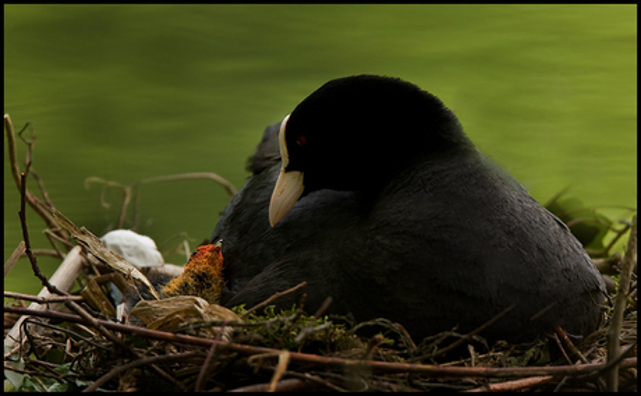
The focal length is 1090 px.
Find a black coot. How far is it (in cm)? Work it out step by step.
Location: (399, 221)
Opposite edges: (251, 168), (602, 290)
Size in the image = sqrt((602 - 251)^2 + (290 - 168)^2) = 372 px
Physical size ≈ 22.1 cm
Distance = focal length * physical size / size in the image = 1090 * 22.1 / 372 = 64.8 cm
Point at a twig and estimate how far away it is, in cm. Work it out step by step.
Location: (620, 308)
Opposite edges: (608, 391), (634, 215)
Size in the image = sqrt((634 - 608)^2 + (391 - 215)^2) = 178 px
Physical size ≈ 9.0 cm
Distance = focal length * physical size / size in the image = 1090 * 9.0 / 178 = 55.1 cm
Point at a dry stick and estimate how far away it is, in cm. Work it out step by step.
Location: (339, 361)
Opposite edges: (10, 311), (634, 361)
Size in the image = sqrt((634 - 10)^2 + (361 - 311)^2) = 626 px
Physical size ≈ 31.4 cm
Distance = focal length * physical size / size in the image = 1090 * 31.4 / 626 = 54.7 cm
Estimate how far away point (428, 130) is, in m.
0.67
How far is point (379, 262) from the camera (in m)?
0.62
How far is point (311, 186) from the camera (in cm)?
71.3
